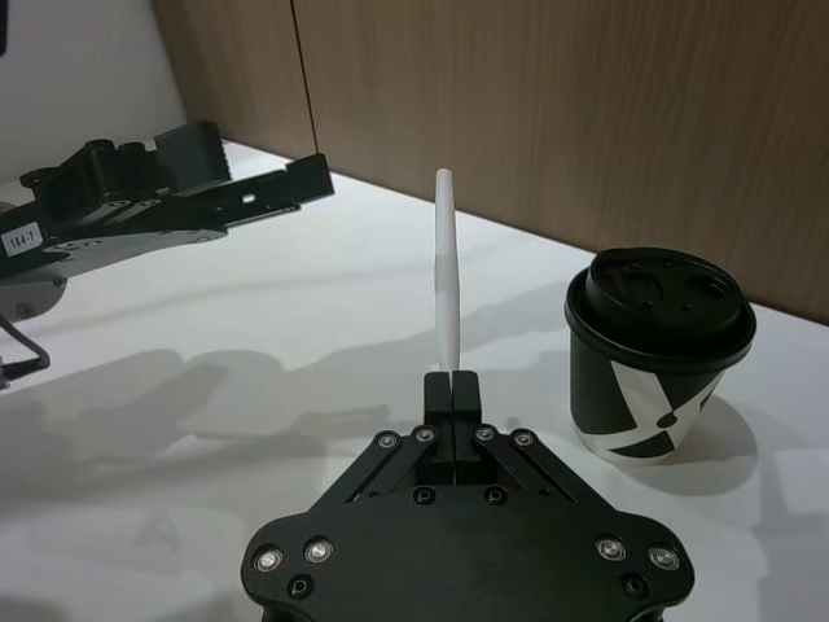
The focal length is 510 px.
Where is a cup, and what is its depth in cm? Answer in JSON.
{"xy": [661, 320], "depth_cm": 23.7}
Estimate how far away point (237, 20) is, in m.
0.650
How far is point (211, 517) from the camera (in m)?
0.289
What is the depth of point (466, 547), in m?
0.105
